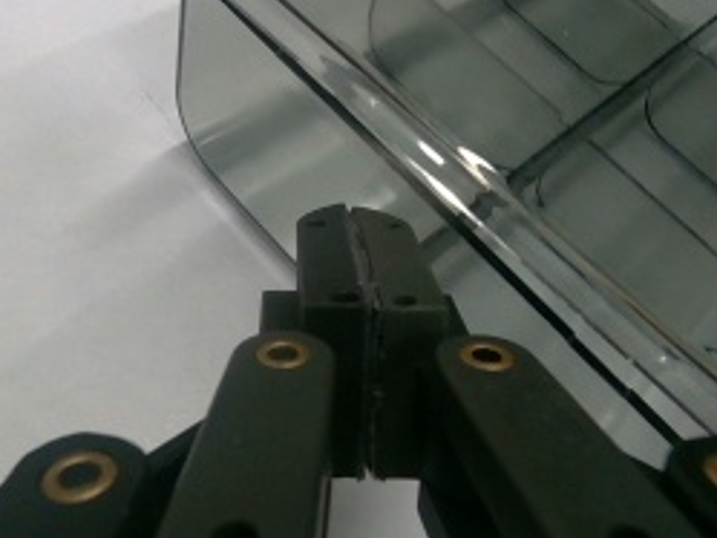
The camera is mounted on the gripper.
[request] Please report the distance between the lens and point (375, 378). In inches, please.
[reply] Looks like 3.3 in.
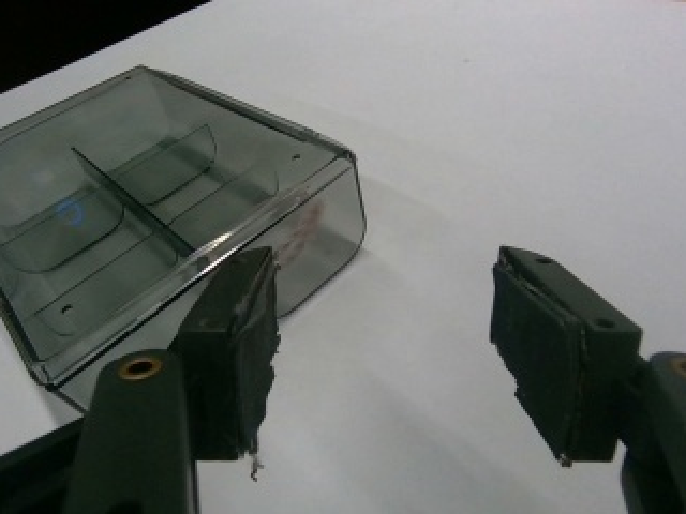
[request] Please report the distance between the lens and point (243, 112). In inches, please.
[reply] Looks like 8.6 in.
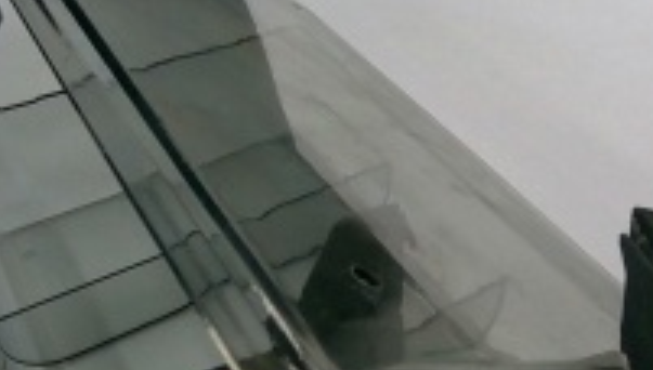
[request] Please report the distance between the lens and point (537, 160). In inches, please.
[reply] Looks like 10.6 in.
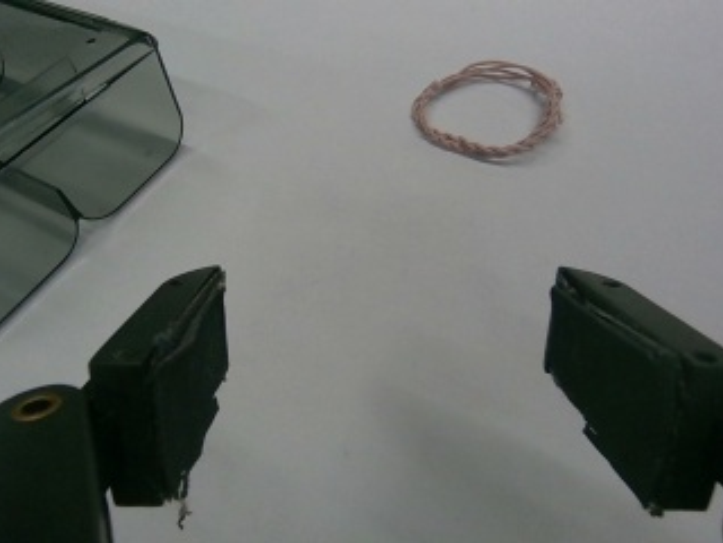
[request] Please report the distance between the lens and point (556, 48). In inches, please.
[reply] Looks like 9.4 in.
